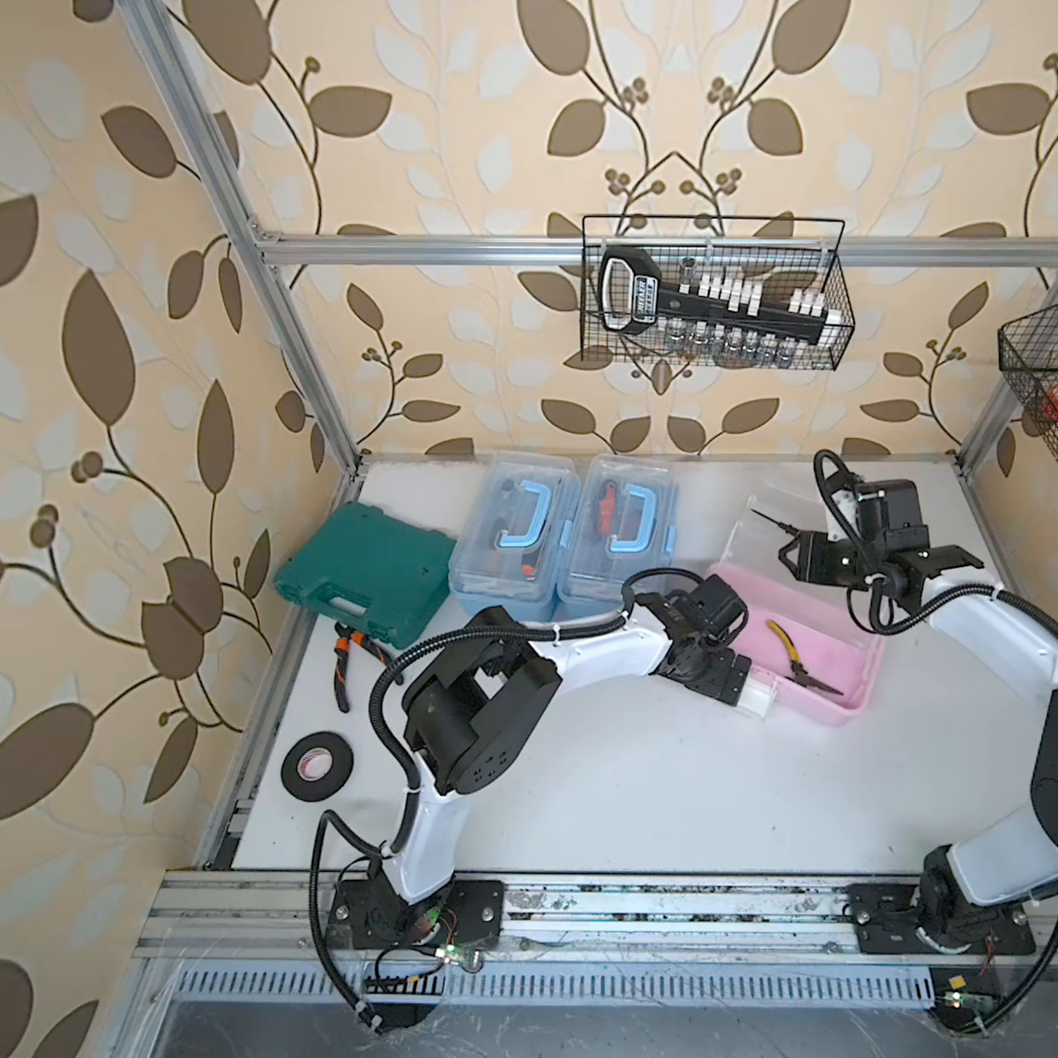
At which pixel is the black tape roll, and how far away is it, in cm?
(339, 775), 85.9 cm
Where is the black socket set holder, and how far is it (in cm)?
(633, 300), 88.0 cm
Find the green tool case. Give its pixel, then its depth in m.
(387, 575), 1.004 m
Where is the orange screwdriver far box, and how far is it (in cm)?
(606, 507), 105.8 cm
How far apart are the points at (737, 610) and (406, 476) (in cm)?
73.0
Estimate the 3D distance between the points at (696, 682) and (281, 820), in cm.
56.1
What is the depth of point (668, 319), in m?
0.900
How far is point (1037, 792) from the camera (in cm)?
49.6
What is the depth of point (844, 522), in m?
0.698
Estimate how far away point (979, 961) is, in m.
0.729
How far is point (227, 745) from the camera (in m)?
0.919
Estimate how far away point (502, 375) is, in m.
1.119
